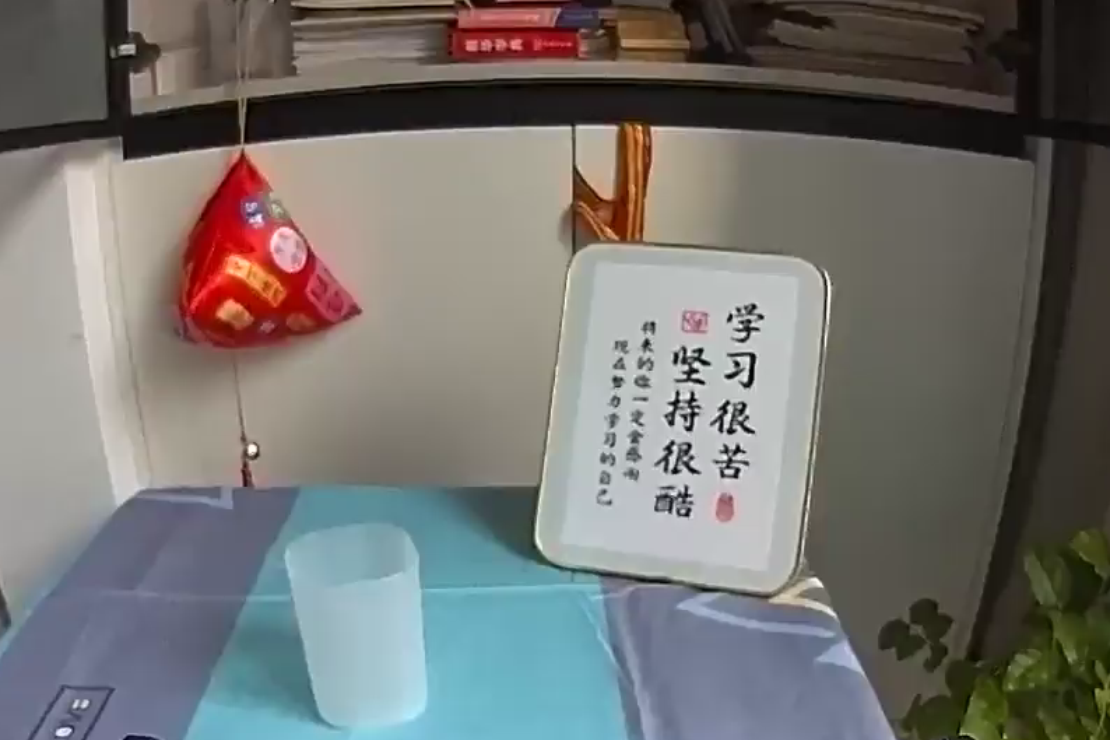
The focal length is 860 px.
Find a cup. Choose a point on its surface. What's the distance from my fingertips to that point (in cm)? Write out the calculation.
Where the fingertips would meet: at (559, 729), depth ≈ 12.9 cm
Cup: at (346, 662), depth ≈ 44.7 cm
Ahead = object depth − fingertip depth = 44.7 − 12.9 = 31.8 cm
Right of the fingertips ≈ -11.1 cm
Down from the fingertips ≈ 5.5 cm
Straight-line distance = √(ahead² + right² + down²) = √(31.8² + (-11.1)² + 5.5²) = 34.1 cm
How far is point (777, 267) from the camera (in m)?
0.590
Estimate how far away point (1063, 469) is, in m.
0.920
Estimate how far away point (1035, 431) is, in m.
0.959
